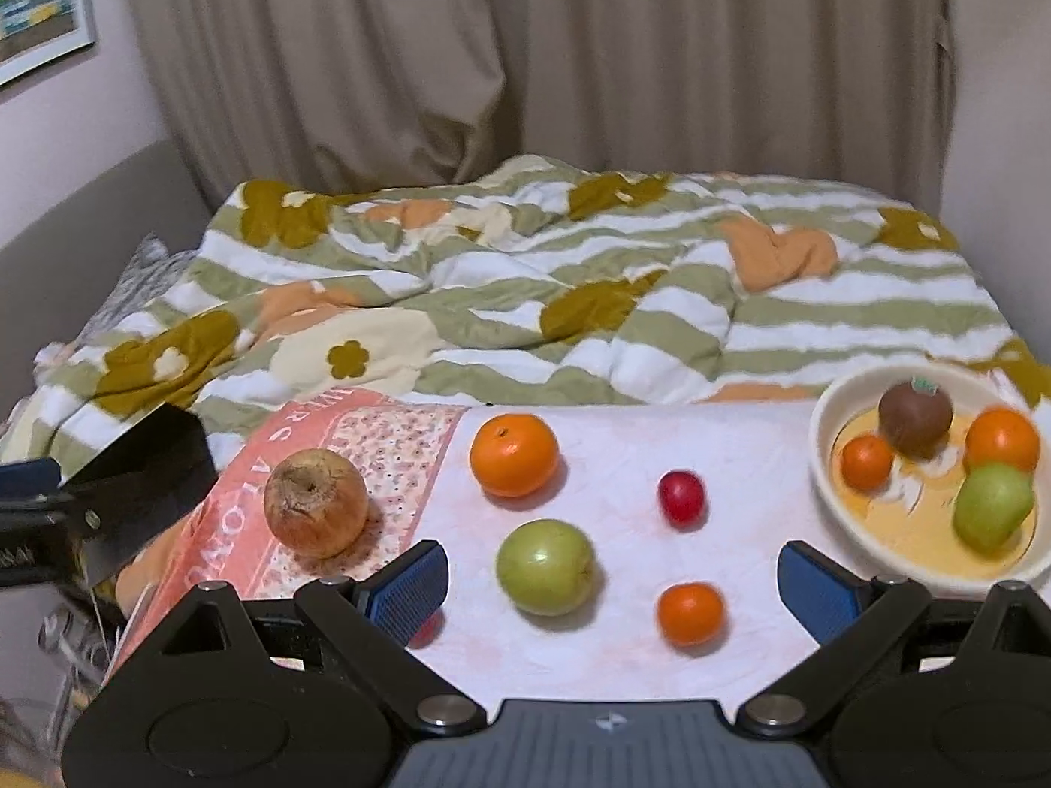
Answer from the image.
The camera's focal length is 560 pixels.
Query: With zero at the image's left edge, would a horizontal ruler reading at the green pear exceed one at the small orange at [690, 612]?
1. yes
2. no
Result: 1.
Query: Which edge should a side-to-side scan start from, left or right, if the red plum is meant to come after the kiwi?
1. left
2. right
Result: 2.
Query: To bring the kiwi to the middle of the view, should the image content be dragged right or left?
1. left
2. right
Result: 1.
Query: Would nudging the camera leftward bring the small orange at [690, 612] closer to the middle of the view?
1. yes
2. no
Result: 2.
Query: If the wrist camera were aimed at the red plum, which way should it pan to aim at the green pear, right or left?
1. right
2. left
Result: 1.
